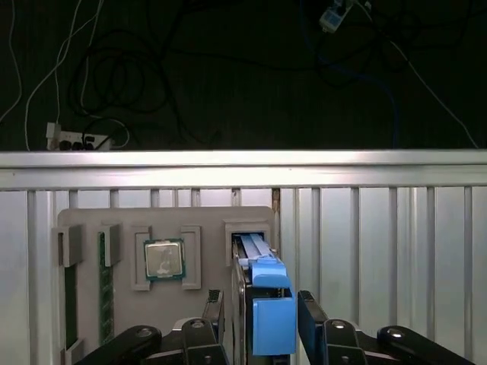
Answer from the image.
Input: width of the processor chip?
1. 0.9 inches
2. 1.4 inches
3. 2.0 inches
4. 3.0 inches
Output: 2
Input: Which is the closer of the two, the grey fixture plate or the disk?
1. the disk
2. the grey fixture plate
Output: 1
